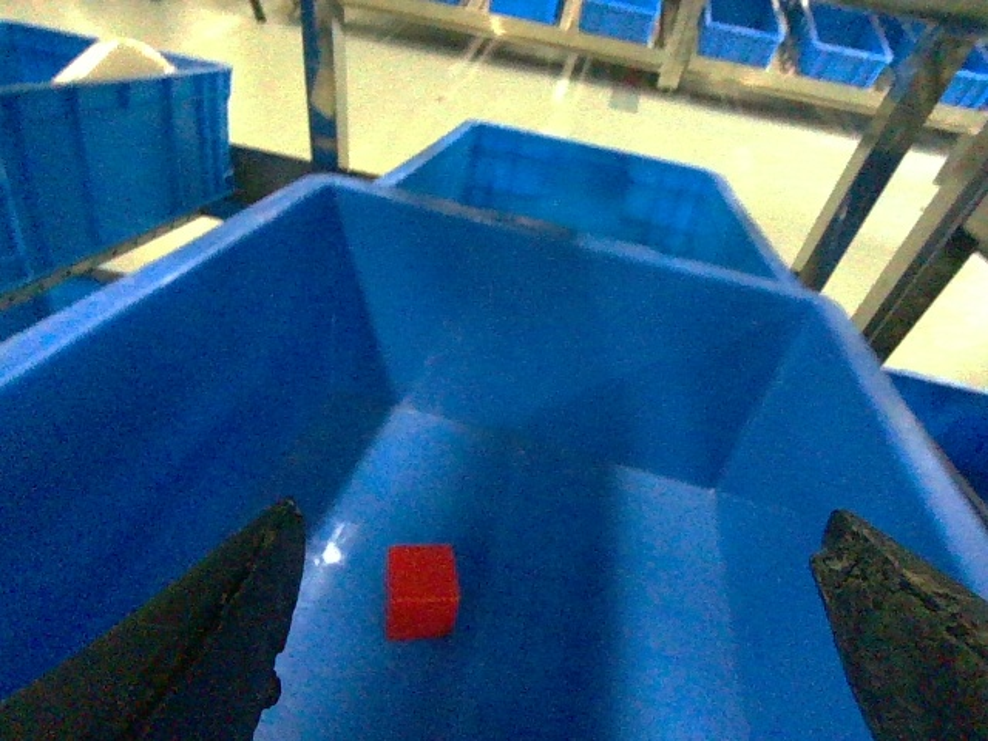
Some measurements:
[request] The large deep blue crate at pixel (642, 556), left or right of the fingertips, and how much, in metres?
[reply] 0.079 m right
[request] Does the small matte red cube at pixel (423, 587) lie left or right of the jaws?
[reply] Left
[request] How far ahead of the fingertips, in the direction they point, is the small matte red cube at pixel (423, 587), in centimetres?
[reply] 15.1 cm
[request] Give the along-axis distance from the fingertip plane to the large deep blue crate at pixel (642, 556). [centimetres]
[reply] 22.9 cm
